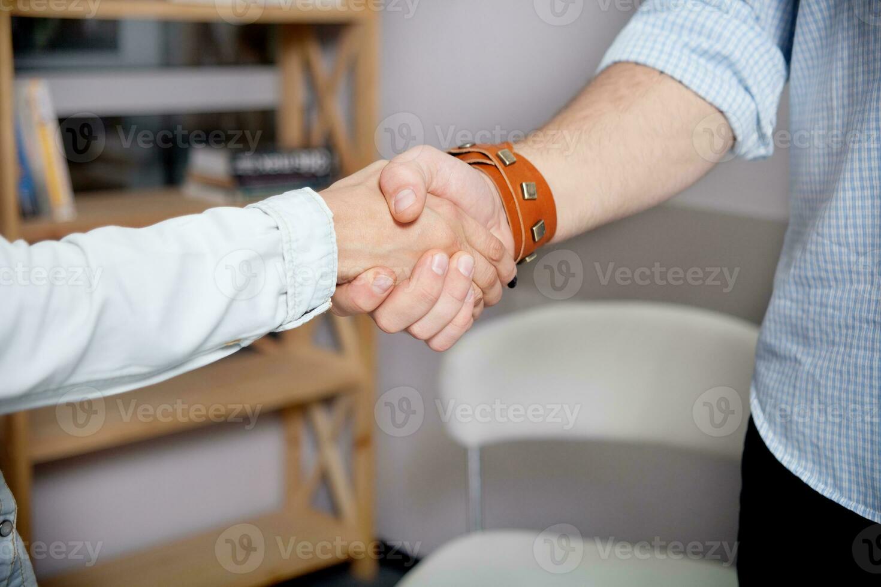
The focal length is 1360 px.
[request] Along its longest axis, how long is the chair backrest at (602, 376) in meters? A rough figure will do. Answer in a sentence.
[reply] The true length of the chair backrest at (602, 376), not its pixel size, is 0.4m.
